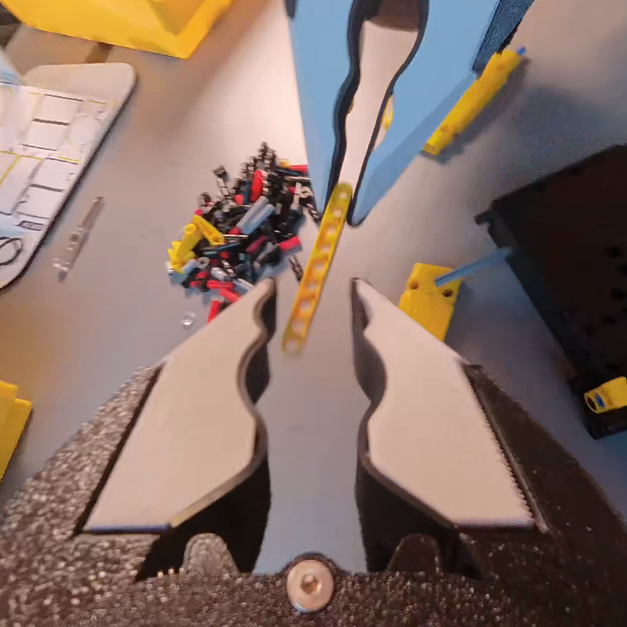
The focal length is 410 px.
Q1. Range to the spot at pixel 587,440? Don't use digits.
A1. Sixteen centimetres.

Q2. Tell me the distance from the viewpoint to the spot at pixel 494,370. Don't use digits.
A2. Eighteen centimetres.

Q3. What is the distance between the camera and the spot at pixel 74,251? Don't use digits.
A3. Thirty centimetres.

Q4. Which is the more distant of the spot at pixel 147,84 and the spot at pixel 184,188?
A4. The spot at pixel 147,84.

Q5. How far off is the spot at pixel 550,492 from whoever took this picture? Don't use digits.
A5. Seven centimetres.

Q6. What's the z-distance of the spot at pixel 375,219 from the camera? Don't use digits.
A6. Twenty-three centimetres.

